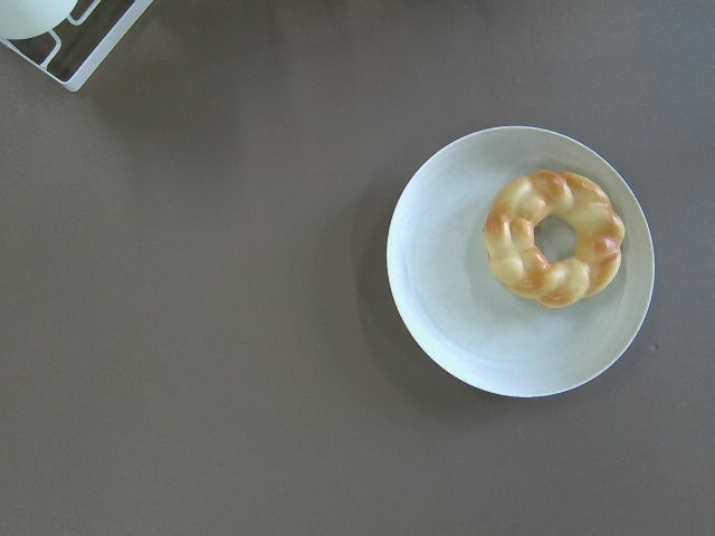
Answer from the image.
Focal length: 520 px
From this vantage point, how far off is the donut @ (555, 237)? about 39.4 centimetres
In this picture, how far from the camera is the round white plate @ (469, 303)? about 38.5 centimetres
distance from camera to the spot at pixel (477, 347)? about 37.9 centimetres
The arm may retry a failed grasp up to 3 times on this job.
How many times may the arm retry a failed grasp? It may retry a failed grasp up to 3 times.
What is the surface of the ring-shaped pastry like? Bumpy, with rounded lobes
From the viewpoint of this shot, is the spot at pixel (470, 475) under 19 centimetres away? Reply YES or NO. NO
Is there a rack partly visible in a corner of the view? Yes, there is.
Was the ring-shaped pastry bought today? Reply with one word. Unknown
